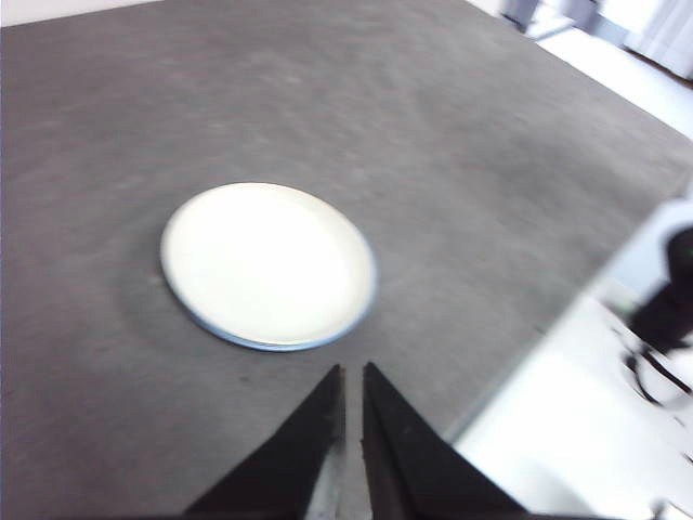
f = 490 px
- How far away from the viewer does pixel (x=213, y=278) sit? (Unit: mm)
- The depth is 487 millimetres.
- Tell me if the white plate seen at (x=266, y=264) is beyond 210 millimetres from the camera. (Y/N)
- Y.
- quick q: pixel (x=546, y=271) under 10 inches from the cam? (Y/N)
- N.
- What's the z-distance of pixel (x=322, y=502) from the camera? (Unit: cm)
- The camera is 8.9 centimetres from pixel (x=322, y=502).
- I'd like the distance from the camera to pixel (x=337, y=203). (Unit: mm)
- Depth: 602 millimetres.
